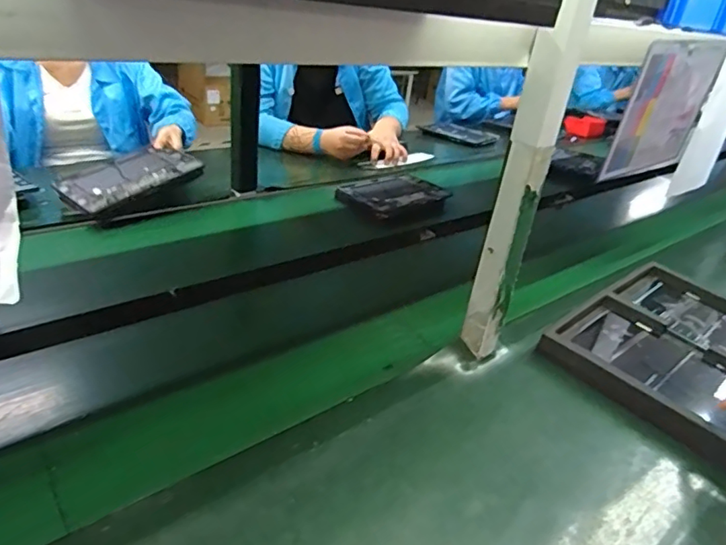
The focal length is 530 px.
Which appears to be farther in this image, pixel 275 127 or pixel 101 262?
pixel 275 127

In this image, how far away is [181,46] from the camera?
33.5 centimetres

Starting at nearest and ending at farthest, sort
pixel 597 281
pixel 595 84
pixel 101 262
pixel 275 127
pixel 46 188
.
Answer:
pixel 101 262, pixel 46 188, pixel 597 281, pixel 275 127, pixel 595 84

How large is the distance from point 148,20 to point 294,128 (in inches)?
43.40

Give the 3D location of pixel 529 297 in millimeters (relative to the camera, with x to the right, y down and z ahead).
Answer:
(301, 44, 947)

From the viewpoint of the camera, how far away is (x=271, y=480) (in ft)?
1.79

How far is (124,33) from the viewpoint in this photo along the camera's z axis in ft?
1.01

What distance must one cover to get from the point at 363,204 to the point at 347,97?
61.0 centimetres

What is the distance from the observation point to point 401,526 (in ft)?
1.75

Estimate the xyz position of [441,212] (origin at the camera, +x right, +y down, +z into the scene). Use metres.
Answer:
(0.182, -0.139, 1.215)

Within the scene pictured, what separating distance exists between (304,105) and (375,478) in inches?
48.97

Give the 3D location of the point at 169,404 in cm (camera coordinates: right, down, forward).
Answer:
(-22.5, 15.3, 61.7)

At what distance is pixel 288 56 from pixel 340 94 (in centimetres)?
127.4

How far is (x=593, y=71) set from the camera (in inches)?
93.18

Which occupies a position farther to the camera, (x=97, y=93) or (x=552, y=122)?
(x=97, y=93)

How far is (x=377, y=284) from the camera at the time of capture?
935mm

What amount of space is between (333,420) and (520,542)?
238mm

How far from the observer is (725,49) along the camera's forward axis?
0.88 metres

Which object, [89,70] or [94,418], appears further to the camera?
[89,70]

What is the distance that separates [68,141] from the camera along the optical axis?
1.19 metres

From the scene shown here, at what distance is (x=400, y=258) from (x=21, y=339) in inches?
24.80

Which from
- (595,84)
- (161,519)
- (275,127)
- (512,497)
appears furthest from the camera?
(595,84)

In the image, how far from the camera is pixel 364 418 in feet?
2.09
